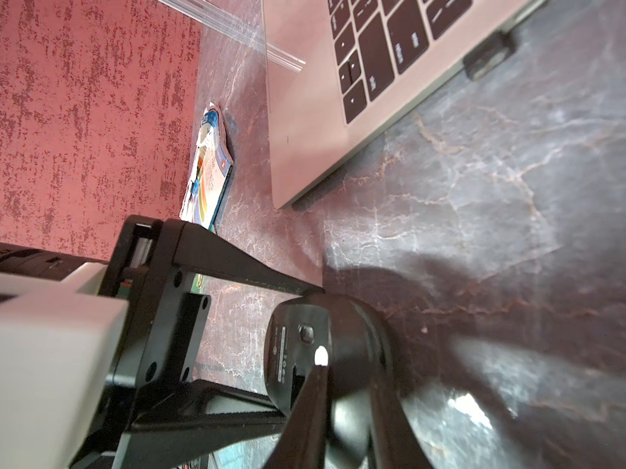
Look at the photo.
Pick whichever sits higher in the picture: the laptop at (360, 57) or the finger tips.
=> the laptop at (360, 57)
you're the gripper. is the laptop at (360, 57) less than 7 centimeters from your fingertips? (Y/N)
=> N
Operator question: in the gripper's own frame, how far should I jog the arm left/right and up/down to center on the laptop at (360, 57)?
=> 0.7 centimeters right, then 10.2 centimeters up
